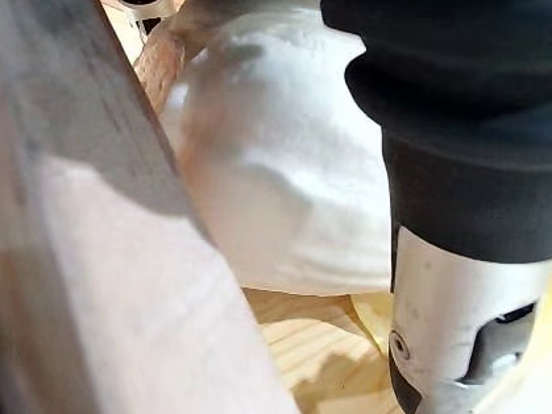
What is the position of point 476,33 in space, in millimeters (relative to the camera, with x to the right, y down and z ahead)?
(23, -20, 45)

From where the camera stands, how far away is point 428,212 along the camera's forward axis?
0.064 metres

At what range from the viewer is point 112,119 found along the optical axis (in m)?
0.063

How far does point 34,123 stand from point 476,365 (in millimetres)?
84

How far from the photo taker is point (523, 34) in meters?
0.043

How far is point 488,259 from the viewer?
6.3 centimetres

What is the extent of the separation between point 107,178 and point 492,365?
0.248ft

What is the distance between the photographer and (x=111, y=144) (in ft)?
0.199

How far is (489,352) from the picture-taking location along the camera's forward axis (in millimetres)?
75

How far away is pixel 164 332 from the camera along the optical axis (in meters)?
0.050

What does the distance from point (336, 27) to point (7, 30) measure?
0.049 m

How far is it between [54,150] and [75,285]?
0.058 feet

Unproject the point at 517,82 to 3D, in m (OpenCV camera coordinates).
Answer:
(0.029, -0.015, 0.048)

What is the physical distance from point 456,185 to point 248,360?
3.9 centimetres

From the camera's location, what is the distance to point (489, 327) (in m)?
0.071

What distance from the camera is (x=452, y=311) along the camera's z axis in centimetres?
7.0

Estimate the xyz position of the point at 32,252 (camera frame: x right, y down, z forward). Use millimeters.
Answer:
(-30, 5, 49)

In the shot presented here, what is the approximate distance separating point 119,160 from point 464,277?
0.058m
